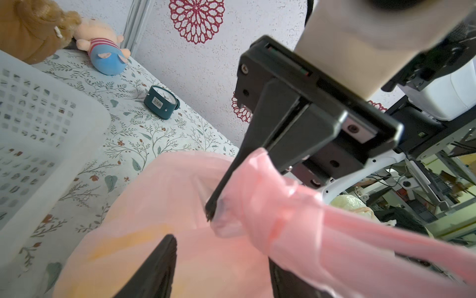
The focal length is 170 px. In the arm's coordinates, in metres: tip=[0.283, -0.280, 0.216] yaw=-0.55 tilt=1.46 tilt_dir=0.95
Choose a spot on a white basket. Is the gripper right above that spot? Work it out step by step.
White basket: at (53, 122)
Going straight down, the gripper lands at: (226, 241)
Error right in the picture ≈ -0.199 m
Error up in the picture ≈ 0.163 m
Picture right, in the arm's axes = (cos(yaw), sin(yaw)) = (cos(-0.55), sin(-0.55)) = (0.853, -0.523)
Picture up, in the arm's axes = (-sin(yaw), cos(yaw)) = (0.523, 0.853)
Move = error right × picture right + error up × picture up = -0.199 × (0.853, -0.523) + 0.163 × (0.523, 0.853) = (-0.084, 0.243) m
Target = tip + move = (0.283, -0.280) + (-0.084, 0.243) = (0.199, -0.037) m
Distance to move = √((-0.084)² + 0.243²) = 0.257 m
Lined up (within 0.02 m)? 0.257 ≥ 0.02, so no
